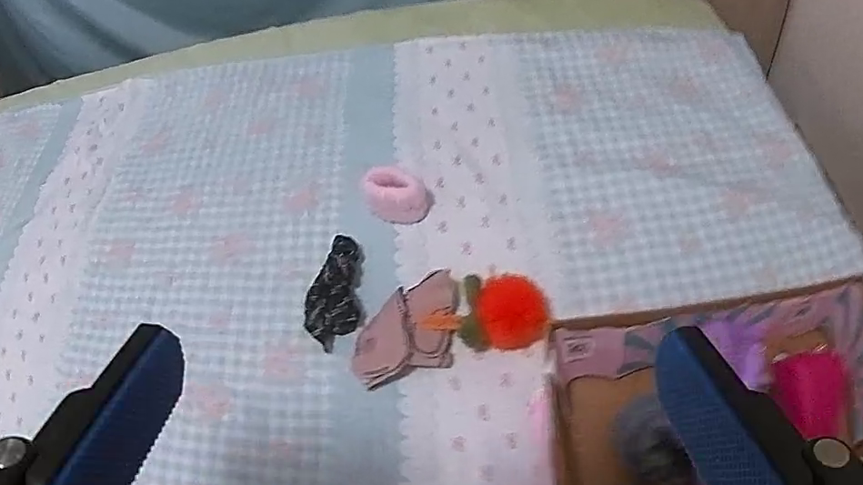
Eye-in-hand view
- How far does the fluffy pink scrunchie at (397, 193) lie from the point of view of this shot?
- 61.2 centimeters.
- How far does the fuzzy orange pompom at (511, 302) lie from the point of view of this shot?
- 49.8 centimeters.
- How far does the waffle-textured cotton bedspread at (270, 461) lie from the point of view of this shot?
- 47.0 centimeters.
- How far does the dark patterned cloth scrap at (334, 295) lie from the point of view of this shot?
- 56.7 centimeters.
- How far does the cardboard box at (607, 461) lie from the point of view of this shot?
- 41.8 centimeters.
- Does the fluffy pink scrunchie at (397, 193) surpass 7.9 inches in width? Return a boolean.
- False
